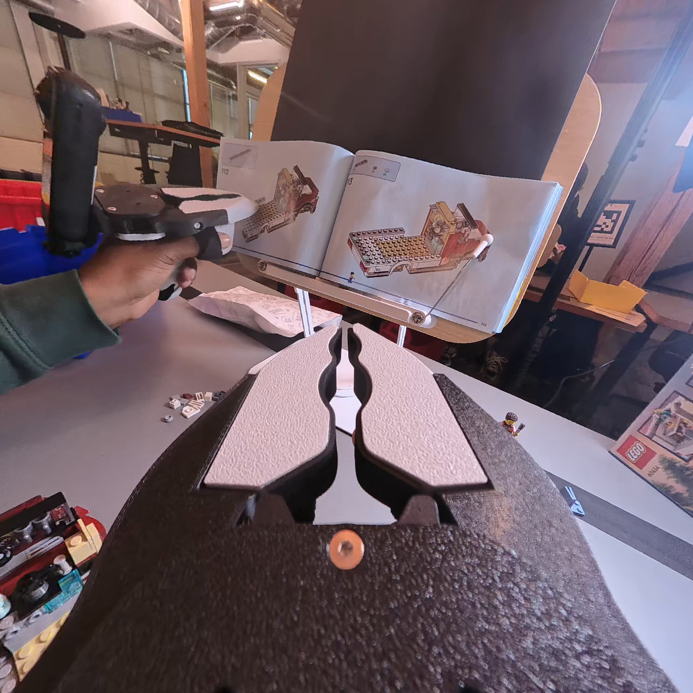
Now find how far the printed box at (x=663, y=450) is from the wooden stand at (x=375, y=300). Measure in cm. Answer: 38.7cm
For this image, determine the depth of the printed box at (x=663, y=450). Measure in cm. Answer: 34.1cm
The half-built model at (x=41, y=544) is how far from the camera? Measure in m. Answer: 0.182m
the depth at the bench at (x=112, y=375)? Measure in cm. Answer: 36.6cm
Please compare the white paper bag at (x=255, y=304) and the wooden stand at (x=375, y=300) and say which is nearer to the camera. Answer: the wooden stand
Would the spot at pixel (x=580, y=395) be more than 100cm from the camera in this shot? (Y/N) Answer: Y
